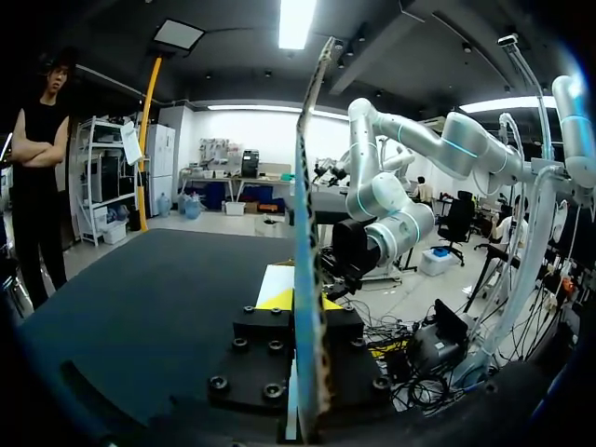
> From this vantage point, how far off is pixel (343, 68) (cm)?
The camera sees pixel (343, 68) at a depth of 285.3cm.
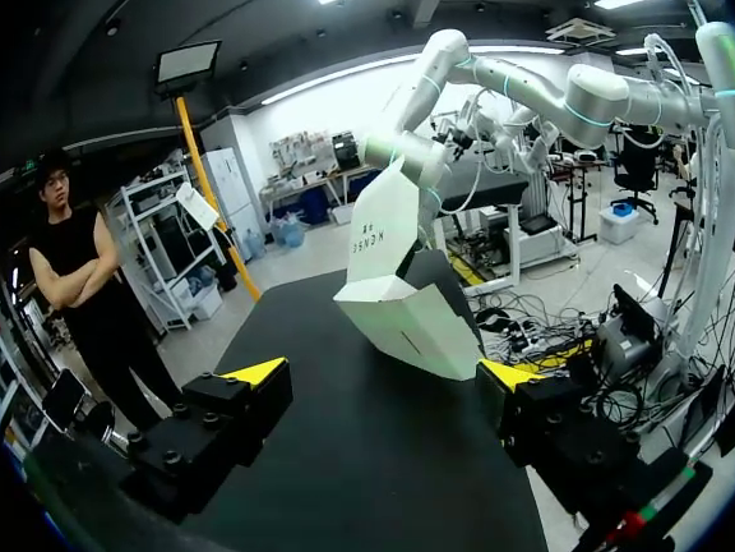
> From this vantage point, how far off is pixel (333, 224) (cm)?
The camera sees pixel (333, 224) at a depth of 450.6cm.
